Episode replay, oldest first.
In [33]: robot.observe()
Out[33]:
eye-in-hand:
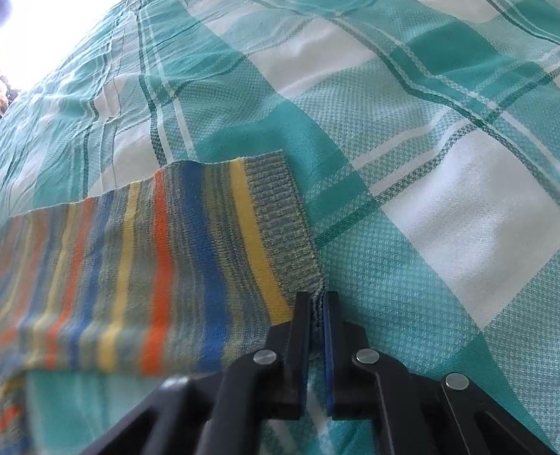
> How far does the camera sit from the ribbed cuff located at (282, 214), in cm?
13.4 centimetres.
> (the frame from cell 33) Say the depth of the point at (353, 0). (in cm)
21.8 centimetres.
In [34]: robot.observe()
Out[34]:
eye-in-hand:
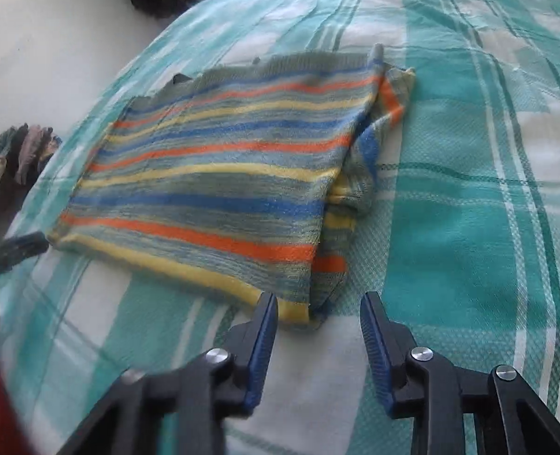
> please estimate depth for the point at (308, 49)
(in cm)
28.0 centimetres.
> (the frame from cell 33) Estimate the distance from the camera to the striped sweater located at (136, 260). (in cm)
14.5 centimetres.
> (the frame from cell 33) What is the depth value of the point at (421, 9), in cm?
18.1 centimetres.
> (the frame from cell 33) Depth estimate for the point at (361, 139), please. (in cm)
14.3 centimetres.
